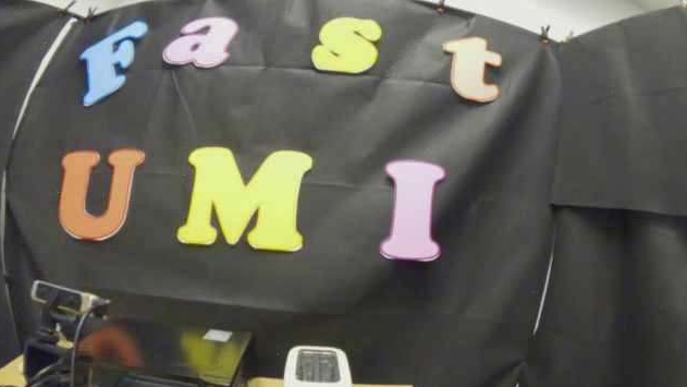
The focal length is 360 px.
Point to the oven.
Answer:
(172,383)

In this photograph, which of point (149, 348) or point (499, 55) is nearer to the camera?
point (149, 348)

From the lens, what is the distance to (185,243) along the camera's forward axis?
3.026 feet

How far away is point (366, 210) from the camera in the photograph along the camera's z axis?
3.133ft

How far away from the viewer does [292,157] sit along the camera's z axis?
3.208ft

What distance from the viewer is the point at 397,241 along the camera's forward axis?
943mm

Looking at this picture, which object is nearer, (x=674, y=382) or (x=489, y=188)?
(x=674, y=382)

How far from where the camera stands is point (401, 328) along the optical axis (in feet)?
2.999

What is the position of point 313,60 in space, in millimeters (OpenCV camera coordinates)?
(-102, -473, 1011)

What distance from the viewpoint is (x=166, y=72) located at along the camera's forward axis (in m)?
0.978

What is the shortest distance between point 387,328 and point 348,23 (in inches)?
43.06

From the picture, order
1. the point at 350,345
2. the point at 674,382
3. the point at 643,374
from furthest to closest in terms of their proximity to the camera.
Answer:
the point at 350,345
the point at 643,374
the point at 674,382

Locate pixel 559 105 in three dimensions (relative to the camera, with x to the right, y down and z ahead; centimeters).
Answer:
(70.5, -39.5, 101.0)

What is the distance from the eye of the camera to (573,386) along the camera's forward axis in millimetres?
662

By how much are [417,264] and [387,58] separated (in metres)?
0.727

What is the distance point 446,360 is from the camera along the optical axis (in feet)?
2.979

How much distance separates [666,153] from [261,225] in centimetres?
104.5

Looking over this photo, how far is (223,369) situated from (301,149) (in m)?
0.677
